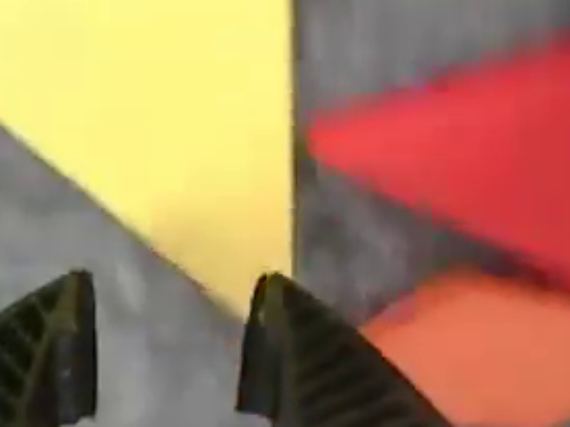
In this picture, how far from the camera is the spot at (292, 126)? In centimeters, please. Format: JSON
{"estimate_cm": 15.4}
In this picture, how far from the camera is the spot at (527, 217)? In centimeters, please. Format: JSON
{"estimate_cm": 15.7}
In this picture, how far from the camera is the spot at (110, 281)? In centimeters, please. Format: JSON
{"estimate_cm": 16.0}
